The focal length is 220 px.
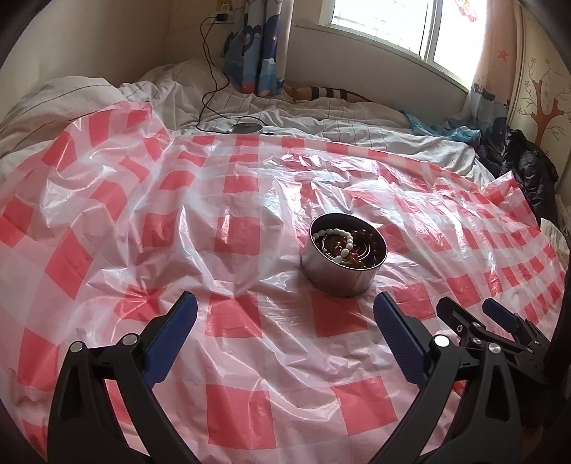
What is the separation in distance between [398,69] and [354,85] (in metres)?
0.290

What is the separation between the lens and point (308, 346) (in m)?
0.192

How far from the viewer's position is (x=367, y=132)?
67.2 centimetres

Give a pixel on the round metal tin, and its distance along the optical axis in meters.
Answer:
(339,275), 0.220 meters

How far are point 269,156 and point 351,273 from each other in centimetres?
32.0

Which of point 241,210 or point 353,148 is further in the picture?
point 353,148

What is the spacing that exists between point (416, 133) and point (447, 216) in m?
0.638

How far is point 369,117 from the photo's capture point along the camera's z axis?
0.809 meters

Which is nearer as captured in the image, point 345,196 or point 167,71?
point 345,196

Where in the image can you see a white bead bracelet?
(339, 239)

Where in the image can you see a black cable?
[211,71]

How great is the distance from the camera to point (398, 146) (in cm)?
64.9

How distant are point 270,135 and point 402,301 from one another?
18.80 inches

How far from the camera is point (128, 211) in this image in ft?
0.831

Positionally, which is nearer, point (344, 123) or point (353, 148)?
point (353, 148)

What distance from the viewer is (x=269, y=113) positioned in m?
0.678

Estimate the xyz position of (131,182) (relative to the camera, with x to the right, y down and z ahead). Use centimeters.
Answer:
(-22.9, -7.6, 26.9)

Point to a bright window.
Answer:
(385, 21)

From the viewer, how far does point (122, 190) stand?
0.791 ft

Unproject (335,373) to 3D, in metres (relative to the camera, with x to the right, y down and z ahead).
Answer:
(0.048, 0.131, 0.171)

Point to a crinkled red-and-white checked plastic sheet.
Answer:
(142, 221)

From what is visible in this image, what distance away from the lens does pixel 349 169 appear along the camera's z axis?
46.0 cm
